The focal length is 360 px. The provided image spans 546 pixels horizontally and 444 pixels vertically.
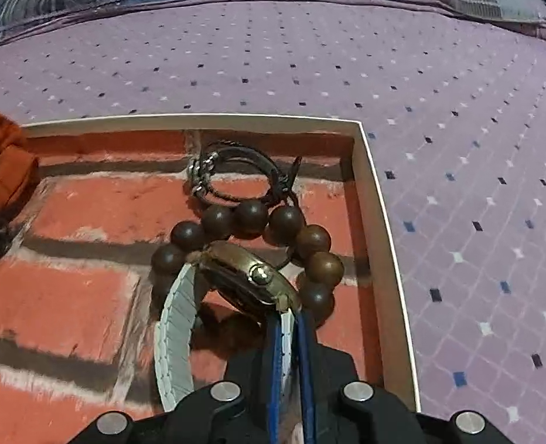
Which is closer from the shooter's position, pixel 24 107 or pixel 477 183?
pixel 477 183

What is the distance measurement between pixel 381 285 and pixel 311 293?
1.33 inches

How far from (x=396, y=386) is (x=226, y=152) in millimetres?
184

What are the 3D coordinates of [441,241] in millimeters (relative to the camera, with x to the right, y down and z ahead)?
(104, 12, 208)

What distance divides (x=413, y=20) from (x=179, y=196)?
2.237 feet

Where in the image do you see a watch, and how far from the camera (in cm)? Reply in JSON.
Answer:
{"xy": [249, 278], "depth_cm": 12.4}

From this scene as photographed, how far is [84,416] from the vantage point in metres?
0.13

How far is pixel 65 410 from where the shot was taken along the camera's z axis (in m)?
0.13

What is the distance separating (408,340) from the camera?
0.13 m

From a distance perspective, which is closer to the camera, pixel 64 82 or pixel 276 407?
pixel 276 407

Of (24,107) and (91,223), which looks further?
(24,107)

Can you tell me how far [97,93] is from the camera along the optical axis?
1.150 feet

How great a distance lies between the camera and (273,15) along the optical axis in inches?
23.24

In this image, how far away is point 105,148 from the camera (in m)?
0.26

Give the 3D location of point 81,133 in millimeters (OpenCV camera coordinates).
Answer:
(-151, -70, 252)

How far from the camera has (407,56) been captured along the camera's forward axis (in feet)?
1.45

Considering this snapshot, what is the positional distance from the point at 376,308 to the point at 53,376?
6.39 inches

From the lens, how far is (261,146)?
254 mm

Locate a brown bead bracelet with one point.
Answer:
[252,234]

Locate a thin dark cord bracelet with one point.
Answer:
(238, 169)
